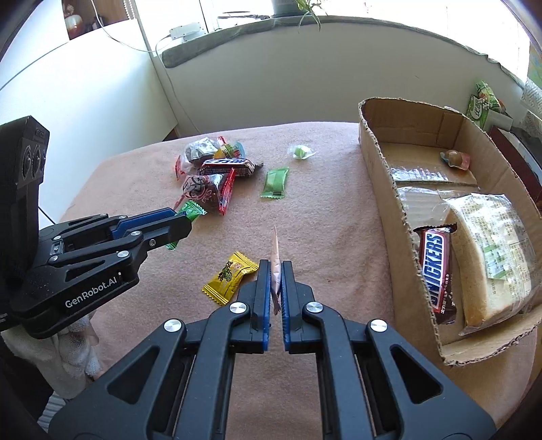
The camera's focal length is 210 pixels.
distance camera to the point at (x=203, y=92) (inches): 25
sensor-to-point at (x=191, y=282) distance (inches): 7
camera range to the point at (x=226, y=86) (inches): 24
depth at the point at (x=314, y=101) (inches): 24
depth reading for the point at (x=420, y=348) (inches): 3
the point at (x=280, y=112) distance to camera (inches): 27
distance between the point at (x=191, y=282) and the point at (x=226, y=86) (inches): 26
